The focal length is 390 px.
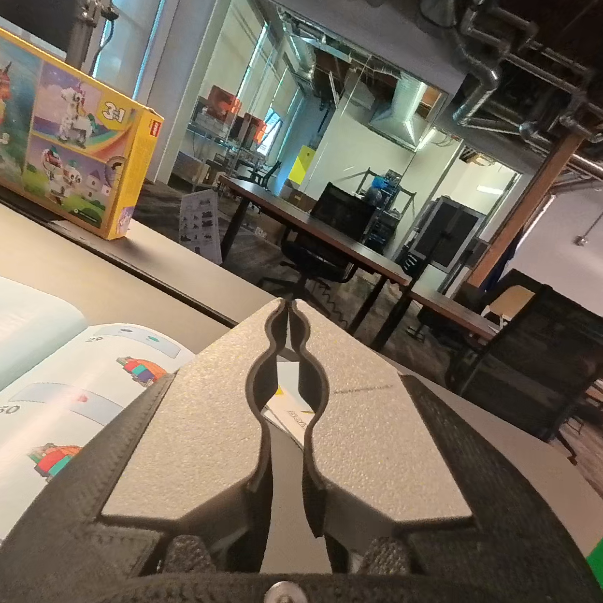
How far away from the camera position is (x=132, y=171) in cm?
42.5

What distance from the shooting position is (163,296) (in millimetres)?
374

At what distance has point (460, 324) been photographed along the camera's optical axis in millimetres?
2130

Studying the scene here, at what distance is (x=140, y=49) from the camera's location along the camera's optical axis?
4592mm

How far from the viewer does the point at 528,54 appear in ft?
14.349

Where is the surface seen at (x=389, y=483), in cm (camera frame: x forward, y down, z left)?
(6.7, 3.3, -1.6)

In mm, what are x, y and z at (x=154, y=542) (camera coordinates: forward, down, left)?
(57, 38, 23)

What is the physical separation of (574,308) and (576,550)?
6.425 feet

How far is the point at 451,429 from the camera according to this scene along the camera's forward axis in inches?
3.14

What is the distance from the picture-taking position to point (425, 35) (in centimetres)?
447.5

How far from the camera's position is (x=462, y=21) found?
13.733 feet

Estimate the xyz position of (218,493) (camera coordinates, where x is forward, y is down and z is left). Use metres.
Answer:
(0.065, 0.034, 0.015)

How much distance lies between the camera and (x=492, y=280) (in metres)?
4.965
